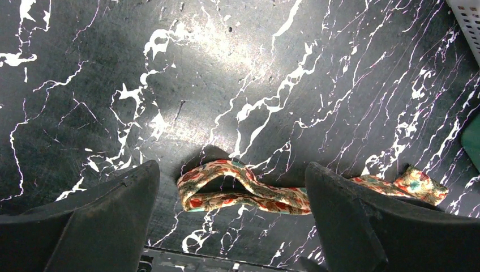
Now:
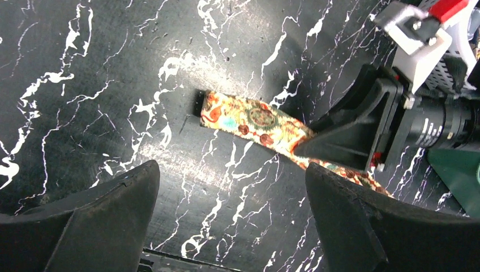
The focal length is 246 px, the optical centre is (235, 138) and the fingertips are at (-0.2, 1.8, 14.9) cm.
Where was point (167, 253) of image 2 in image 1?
[167, 249]
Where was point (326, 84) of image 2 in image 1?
[351, 58]
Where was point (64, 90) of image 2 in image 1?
[27, 75]
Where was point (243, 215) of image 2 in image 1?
[249, 208]
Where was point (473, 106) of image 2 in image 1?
out of view
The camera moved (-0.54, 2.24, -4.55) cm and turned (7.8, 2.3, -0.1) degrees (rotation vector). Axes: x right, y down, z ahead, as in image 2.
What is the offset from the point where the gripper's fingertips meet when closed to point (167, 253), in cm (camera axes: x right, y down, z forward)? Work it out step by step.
Same point in image 1: (167, 249)
Lens distortion: small
Corrected for the turn = (167, 249) rotated by (-7.8, -2.3, 0.1) degrees = (150, 294)
Shift in y = 294 − 253 = 41 px
Pixels from centre = 294 − 138 = 156 px
Depth = (focal length × move down − pixels from centre × move ahead) / shift = (246 × 2.24 − 156 × (-4.55)) / 41 = (551.04 − (-709.8)) / 41 = 1260.84 / 41 = 30.8 cm
Right of the camera ≈ -8.6 cm
Down from the camera ≈ 14.5 cm
Offset = (right, down, depth) − fingertips = (-8.6, 14.5, 30.8) − (-0.2, 1.8, 14.9) = (-8.4, 12.7, 15.9) cm
Between the fingers? no
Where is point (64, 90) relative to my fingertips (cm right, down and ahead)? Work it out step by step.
Same point in image 1: (27, 75)
Lens distortion: small
Corrected for the turn = (27, 75) rotated by (-7.8, -2.3, 0.1) degrees = (15, 108)
Shift in x = 15 − 64 = -49 px
Pixels from centre = 15 − 235 = -220 px
Depth = (focal length × move right − pixels from centre × move ahead) / shift = (246 × (-0.54) − (-220) × (-4.55)) / (-49) = (-132.84 − 1001) / (-49) = -1133.84 / (-49) = 23.1 cm
Right of the camera ≈ -16.3 cm
Down from the camera ≈ -4.6 cm
Offset = (right, down, depth) − fingertips = (-16.3, -4.6, 23.1) − (-0.2, 1.8, 14.9) = (-16.1, -6.4, 8.2) cm
Between the fingers? no
